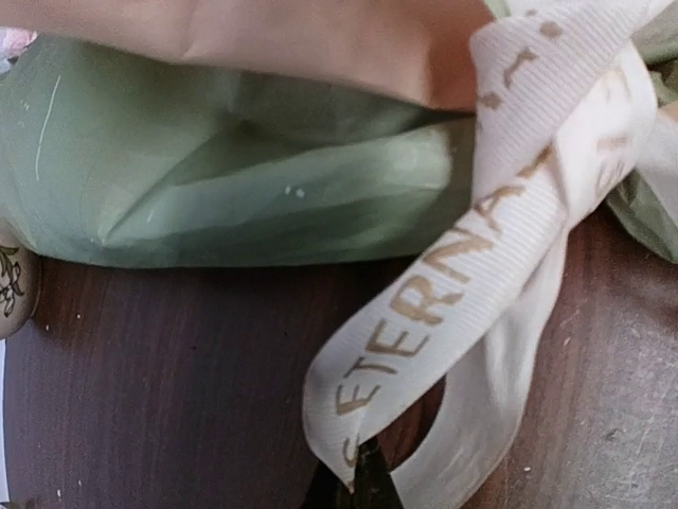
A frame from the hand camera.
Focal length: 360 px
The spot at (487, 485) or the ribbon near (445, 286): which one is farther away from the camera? The spot at (487, 485)
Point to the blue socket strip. No blue socket strip in view, so I can't say.
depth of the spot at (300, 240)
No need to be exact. 9cm
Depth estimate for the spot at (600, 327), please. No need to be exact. 9cm
